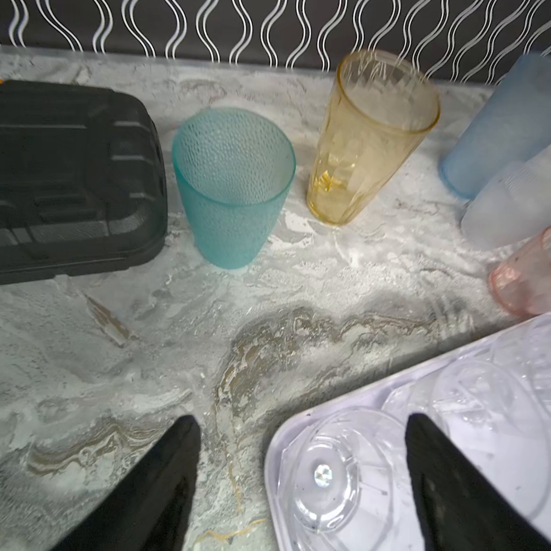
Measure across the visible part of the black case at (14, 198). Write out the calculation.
Actual size ≈ 14.5 cm
Edges: (14, 81), (14, 282)
Apparent size = 282 − 81 = 201 px
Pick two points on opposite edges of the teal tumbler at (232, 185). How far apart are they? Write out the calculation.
Actual size ≈ 7.5 cm
Edges: (182, 198), (294, 170)
Apparent size = √((294 − 182)² + (198 − 170)²) = 115 px
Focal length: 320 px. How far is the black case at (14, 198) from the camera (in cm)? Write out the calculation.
Depth = focal length × actual size ÷ apparent size = 320 × 14.5 ÷ 201 = 23.1 cm
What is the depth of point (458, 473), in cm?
7.3
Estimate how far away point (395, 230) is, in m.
0.360
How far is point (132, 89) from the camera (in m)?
0.355
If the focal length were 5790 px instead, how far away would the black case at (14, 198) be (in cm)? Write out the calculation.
Depth = focal length × actual size ÷ apparent size = 5790 × 14.5 ÷ 201 = 417.7 cm
